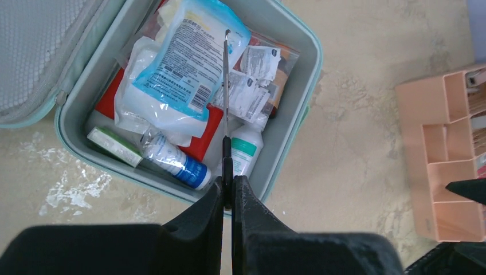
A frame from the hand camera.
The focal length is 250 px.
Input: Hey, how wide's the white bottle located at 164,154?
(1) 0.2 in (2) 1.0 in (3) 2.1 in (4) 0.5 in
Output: (2) 1.0 in
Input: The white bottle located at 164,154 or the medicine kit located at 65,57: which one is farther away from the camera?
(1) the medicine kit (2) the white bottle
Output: (2) the white bottle
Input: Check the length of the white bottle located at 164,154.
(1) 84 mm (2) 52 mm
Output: (1) 84 mm
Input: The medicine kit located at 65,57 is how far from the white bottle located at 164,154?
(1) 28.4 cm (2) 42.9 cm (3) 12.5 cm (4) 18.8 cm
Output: (3) 12.5 cm
